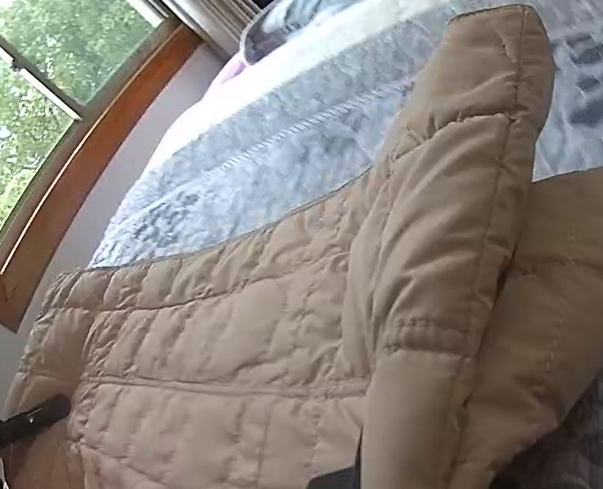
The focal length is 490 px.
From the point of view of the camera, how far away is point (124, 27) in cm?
198.6

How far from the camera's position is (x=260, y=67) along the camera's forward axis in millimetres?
872

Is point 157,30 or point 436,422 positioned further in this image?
point 157,30

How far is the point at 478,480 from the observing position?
78 mm

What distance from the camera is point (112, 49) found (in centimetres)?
192.3

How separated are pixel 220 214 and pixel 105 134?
1421mm

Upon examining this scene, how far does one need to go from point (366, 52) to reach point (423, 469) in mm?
528

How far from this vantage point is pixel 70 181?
1.599 meters

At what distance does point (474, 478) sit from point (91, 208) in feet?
5.774

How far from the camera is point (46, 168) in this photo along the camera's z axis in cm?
159.6

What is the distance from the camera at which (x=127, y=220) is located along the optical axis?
0.821 meters

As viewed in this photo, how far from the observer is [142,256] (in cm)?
65.2

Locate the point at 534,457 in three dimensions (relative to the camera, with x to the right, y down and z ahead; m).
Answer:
(0.091, 0.085, 0.163)

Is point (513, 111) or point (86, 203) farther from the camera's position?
point (86, 203)

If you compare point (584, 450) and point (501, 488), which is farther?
point (584, 450)

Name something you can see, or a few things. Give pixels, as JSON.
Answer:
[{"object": "jacket", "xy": [223, 369]}]

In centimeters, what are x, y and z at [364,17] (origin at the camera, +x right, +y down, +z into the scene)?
(7.5, -33.7, 65.6)

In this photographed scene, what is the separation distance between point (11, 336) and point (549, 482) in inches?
63.60
